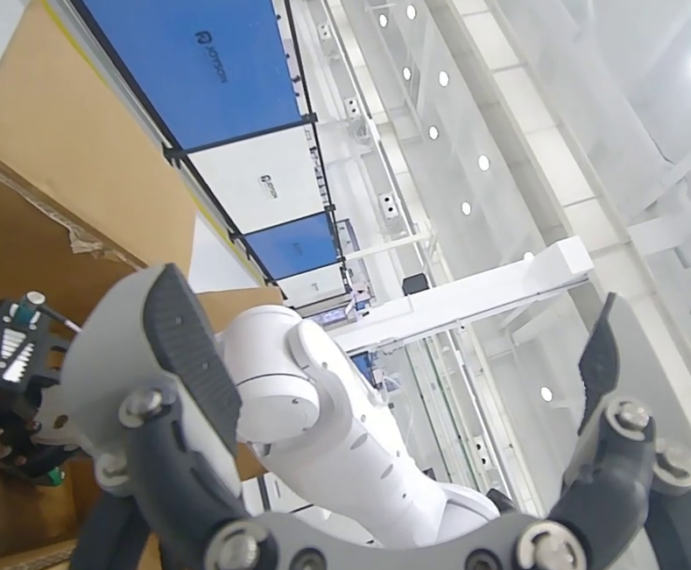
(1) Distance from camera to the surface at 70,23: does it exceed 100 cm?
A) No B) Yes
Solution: B) Yes
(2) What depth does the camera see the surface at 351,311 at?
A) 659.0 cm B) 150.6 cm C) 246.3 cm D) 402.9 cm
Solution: A) 659.0 cm
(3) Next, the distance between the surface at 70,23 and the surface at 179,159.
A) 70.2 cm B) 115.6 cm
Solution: B) 115.6 cm
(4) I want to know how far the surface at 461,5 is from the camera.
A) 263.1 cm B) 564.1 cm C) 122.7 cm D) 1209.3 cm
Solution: B) 564.1 cm
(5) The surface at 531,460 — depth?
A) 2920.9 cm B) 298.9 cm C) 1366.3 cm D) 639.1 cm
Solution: D) 639.1 cm
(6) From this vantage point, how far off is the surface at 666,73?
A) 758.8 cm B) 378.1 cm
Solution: B) 378.1 cm
